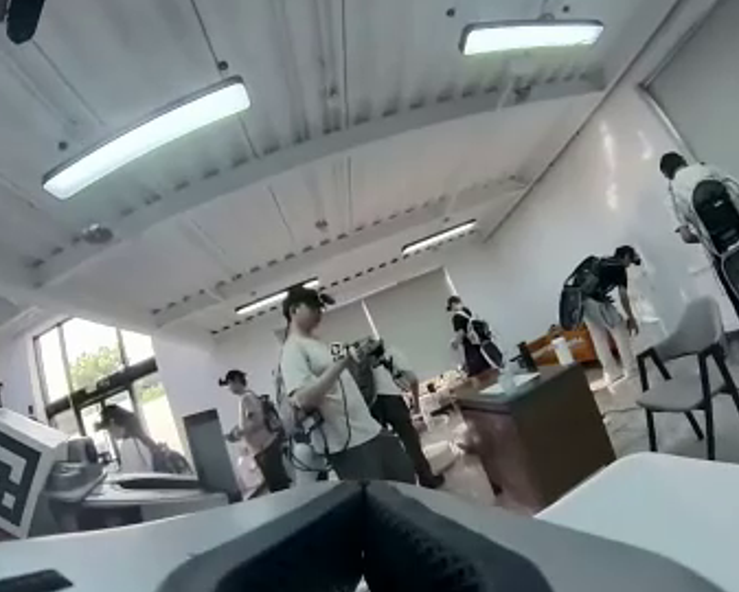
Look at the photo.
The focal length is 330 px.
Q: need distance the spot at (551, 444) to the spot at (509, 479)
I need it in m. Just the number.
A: 0.45
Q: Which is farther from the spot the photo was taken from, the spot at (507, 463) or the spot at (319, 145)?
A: spot at (319, 145)
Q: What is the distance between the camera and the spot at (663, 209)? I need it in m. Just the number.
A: 2.73
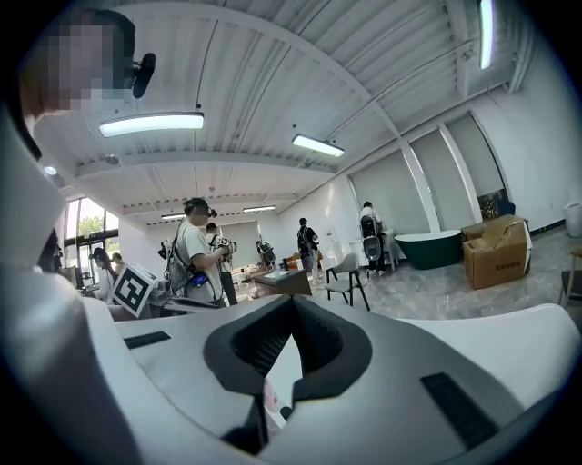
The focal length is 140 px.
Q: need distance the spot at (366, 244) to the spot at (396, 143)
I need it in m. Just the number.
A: 2.49
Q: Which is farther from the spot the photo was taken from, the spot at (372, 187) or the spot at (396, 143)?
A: spot at (372, 187)
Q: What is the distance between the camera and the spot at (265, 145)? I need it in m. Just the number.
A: 2.28
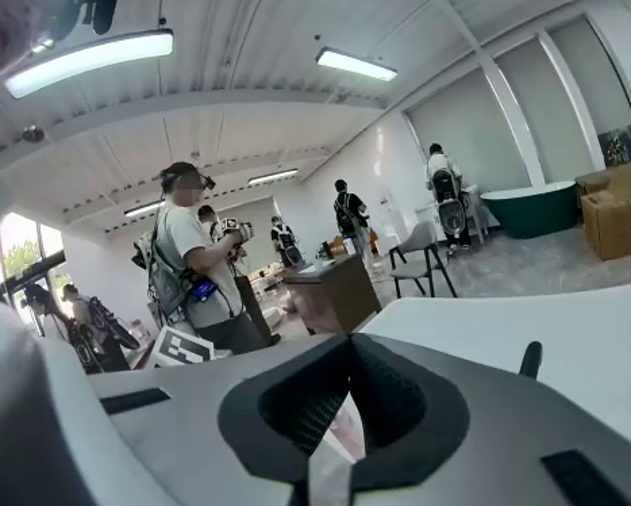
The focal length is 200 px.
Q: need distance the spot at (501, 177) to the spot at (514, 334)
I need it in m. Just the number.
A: 3.12
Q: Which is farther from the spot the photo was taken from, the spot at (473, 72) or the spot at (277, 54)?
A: spot at (473, 72)
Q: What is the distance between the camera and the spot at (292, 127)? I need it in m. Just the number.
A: 3.25
